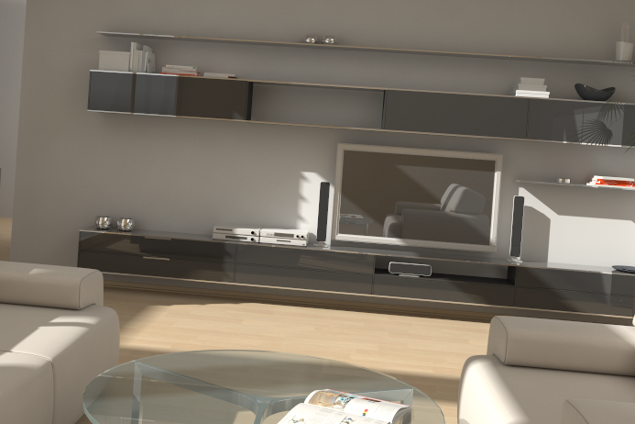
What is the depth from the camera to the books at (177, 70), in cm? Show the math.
Edge pixels: (161, 69), (198, 71)
True size across the line of sight: about 28.1 cm
Size in the image = sqrt((198 - 161)^2 + (71 - 69)^2) = 37 px
Focal length: about 810 px
Distance from the camera = focal length * true size / size in the image = 810 * 28.1 / 37 = 615.2 cm
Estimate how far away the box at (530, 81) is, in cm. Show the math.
Edge pixels: (519, 80), (544, 81)
True size across the line of sight: about 18.5 cm
Size in the image = sqrt((544 - 519)^2 + (81 - 80)^2) = 25 px
Distance from the camera = focal length * true size / size in the image = 810 * 18.5 / 25 = 599.4 cm
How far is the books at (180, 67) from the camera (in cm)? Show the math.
Edge pixels: (163, 67), (197, 68)
True size across the line of sight: about 25.7 cm
Size in the image = sqrt((197 - 163)^2 + (68 - 67)^2) = 34 px
Distance from the camera = focal length * true size / size in the image = 810 * 25.7 / 34 = 612.3 cm
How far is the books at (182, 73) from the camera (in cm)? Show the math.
Edge pixels: (160, 72), (199, 74)
True size across the line of sight: about 29.3 cm
Size in the image = sqrt((199 - 160)^2 + (74 - 72)^2) = 39 px
Distance from the camera = focal length * true size / size in the image = 810 * 29.3 / 39 = 608.5 cm
